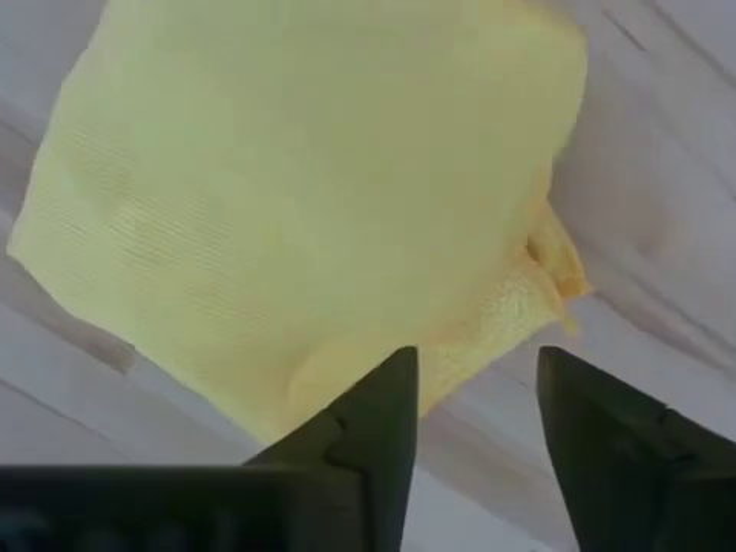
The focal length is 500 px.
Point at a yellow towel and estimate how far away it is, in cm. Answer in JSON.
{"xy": [287, 220], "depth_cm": 15.2}
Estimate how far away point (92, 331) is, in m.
0.206
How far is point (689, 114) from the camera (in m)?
0.141
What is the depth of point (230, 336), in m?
0.167
